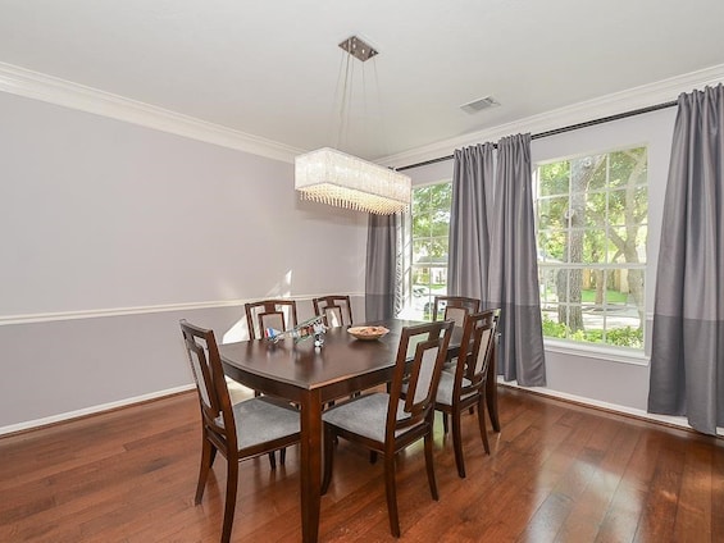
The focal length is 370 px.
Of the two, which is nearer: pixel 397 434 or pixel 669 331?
pixel 397 434

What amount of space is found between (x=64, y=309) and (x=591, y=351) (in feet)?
14.8

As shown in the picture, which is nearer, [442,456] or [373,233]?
[442,456]

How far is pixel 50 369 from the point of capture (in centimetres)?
281

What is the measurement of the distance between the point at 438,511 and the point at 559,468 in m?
0.95

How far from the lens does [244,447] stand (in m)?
1.74

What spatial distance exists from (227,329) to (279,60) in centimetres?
268

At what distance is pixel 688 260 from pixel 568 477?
6.05 feet

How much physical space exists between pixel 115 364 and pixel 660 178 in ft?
15.9

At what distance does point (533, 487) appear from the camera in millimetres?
2192

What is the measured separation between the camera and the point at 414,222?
4.90m

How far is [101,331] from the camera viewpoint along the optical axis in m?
3.08

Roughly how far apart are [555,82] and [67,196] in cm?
403

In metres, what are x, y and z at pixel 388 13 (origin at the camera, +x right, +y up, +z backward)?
(0.15, 1.50, -2.14)

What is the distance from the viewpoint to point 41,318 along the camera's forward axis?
2.78 metres

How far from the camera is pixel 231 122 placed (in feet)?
12.0

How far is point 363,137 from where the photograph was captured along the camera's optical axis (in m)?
4.19

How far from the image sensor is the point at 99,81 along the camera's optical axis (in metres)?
2.82

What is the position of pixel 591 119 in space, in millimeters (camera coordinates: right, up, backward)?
(2046, 1360, -3375)

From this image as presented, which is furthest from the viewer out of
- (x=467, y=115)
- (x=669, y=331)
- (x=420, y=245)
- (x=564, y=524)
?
(x=420, y=245)

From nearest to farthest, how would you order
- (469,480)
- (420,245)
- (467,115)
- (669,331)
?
(469,480), (669,331), (467,115), (420,245)

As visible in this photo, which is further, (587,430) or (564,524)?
(587,430)

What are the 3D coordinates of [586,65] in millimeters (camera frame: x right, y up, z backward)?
(1626, 1497, -2742)
